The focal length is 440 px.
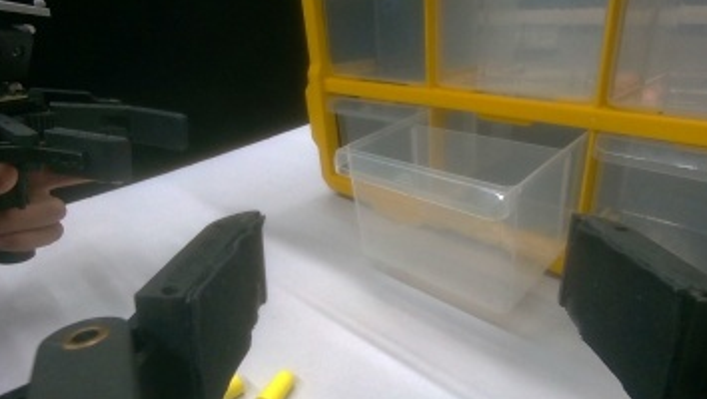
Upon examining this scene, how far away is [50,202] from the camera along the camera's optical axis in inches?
11.69

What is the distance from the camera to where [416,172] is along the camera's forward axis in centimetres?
22.6

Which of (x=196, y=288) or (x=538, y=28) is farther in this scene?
(x=538, y=28)

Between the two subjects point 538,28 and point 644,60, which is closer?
point 644,60

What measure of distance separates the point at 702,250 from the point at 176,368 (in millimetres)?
266

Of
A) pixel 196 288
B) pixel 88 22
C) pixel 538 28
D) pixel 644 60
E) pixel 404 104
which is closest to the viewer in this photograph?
pixel 196 288

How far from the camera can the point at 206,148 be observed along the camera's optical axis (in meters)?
0.61

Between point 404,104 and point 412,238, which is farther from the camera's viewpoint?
point 404,104

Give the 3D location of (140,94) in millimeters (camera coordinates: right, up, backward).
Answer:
(-259, 128, -543)

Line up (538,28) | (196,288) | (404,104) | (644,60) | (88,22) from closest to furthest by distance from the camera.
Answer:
(196,288) < (644,60) < (538,28) < (404,104) < (88,22)

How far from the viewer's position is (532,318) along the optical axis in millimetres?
265

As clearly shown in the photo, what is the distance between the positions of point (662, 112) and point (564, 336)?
135 mm

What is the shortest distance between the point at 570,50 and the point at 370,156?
13.2 cm

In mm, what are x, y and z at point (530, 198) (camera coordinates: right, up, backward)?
(88, 1, -212)

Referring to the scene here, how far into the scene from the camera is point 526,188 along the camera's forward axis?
0.20 m

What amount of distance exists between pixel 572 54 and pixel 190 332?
10.19 inches

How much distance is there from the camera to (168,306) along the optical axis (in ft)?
0.21

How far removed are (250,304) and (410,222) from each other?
0.599ft

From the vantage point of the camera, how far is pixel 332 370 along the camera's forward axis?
0.25 metres

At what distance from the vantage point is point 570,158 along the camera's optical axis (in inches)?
9.30

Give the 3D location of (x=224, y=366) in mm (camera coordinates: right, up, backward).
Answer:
(-22, -29, -76)

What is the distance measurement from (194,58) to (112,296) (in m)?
0.35

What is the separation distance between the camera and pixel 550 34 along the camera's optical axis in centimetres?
25.4
